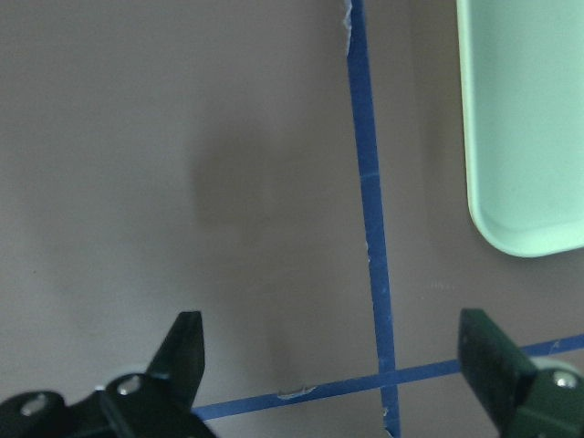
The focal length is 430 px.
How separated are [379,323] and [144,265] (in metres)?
0.126

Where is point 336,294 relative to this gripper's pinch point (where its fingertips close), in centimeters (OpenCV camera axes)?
(0.8, 0.2, 6.5)

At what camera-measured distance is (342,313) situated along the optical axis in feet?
0.750

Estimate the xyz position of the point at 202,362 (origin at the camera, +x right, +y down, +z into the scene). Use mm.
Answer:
(-33, 49, 143)

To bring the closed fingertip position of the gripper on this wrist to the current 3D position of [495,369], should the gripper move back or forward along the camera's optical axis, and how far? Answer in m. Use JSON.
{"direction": "back", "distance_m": 0.043}

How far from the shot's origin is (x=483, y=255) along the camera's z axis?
0.739 ft

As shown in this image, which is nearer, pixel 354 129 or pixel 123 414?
pixel 123 414

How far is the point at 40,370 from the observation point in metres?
0.223

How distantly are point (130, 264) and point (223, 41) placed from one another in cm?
11.4

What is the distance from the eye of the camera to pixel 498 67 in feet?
0.638

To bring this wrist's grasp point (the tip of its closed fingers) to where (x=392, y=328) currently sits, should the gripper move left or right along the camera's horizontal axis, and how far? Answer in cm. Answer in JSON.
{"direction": "right", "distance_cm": 4.0}

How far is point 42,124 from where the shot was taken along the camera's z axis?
186 mm

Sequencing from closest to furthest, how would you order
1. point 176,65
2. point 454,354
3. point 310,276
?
1. point 176,65
2. point 310,276
3. point 454,354

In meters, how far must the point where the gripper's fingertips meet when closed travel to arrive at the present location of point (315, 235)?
0.062

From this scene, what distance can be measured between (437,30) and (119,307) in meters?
0.201

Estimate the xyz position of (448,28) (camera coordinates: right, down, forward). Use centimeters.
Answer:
(6.6, -8.3, 18.8)

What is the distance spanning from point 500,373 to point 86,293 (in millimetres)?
188

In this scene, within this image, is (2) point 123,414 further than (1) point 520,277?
No

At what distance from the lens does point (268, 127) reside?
0.195 meters

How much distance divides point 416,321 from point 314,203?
9.0 cm

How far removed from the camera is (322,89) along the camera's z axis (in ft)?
0.629

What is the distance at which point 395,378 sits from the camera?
0.804 ft

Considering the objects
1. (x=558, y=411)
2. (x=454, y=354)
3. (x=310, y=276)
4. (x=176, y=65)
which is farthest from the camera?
(x=454, y=354)

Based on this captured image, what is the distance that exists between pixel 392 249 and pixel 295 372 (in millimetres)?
88

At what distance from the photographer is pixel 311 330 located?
0.230m

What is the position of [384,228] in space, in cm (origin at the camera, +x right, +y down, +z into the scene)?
(4.3, 0.6, 21.5)

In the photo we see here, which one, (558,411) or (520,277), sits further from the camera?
(520,277)
